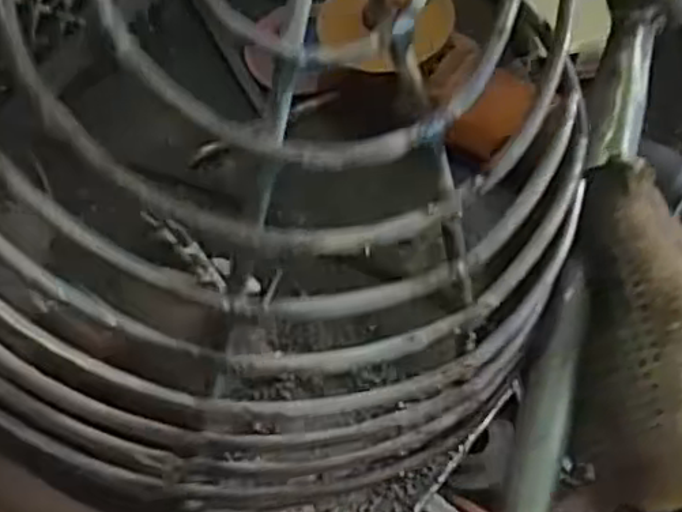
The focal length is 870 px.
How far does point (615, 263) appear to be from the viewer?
302 millimetres

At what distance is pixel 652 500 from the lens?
32.3cm

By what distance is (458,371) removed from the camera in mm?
260

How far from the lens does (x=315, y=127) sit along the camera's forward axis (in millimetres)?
691

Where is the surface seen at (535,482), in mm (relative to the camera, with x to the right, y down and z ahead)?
(78, 90, 336)

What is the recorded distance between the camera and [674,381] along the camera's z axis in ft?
0.972

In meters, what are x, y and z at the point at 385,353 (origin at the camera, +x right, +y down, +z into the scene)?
(0.013, 0.027, 0.239)

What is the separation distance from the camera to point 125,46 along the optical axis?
201 mm

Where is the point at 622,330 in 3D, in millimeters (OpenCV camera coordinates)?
(102, 27, 303)

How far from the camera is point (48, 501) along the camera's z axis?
303 millimetres

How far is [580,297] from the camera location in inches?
12.87

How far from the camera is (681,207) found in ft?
1.769
